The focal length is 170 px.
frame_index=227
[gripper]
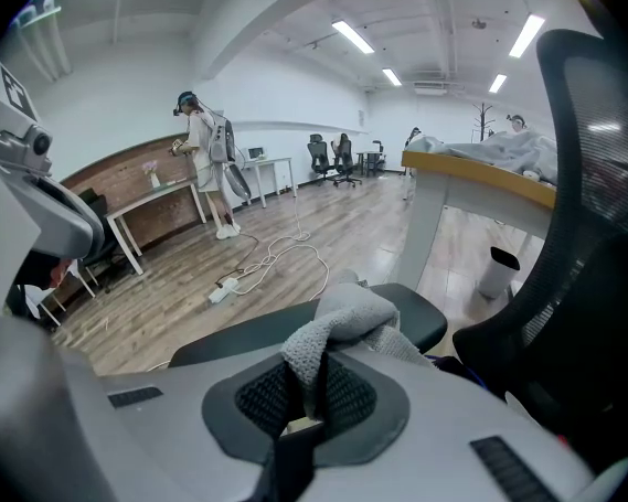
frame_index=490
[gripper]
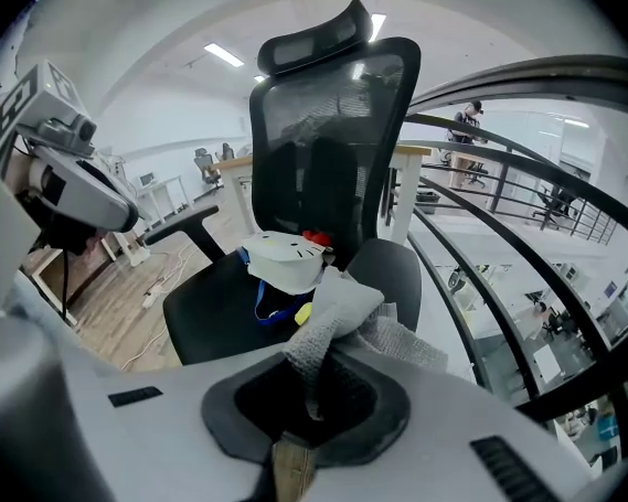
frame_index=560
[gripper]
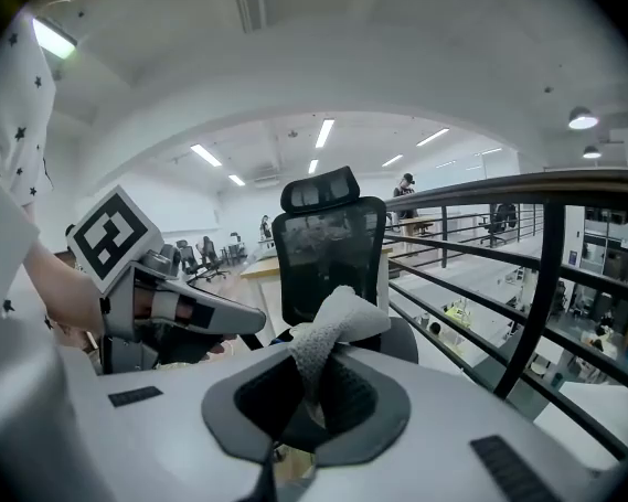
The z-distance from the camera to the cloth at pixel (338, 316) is 0.1 m.
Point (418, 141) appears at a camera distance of 4.0 m.
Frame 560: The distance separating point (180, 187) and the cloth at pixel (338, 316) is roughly 5.3 m.
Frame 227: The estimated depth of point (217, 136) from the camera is 1.3 m.
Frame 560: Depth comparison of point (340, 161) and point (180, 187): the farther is point (340, 161).
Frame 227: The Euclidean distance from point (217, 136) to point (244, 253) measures 1.1 m.
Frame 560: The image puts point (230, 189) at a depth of 5.4 m.
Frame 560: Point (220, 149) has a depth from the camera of 3.5 m.
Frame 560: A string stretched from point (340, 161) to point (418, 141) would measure 2.5 m.
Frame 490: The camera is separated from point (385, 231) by 1.3 m.
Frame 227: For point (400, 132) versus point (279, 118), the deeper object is point (400, 132).
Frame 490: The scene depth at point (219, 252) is 0.5 m.
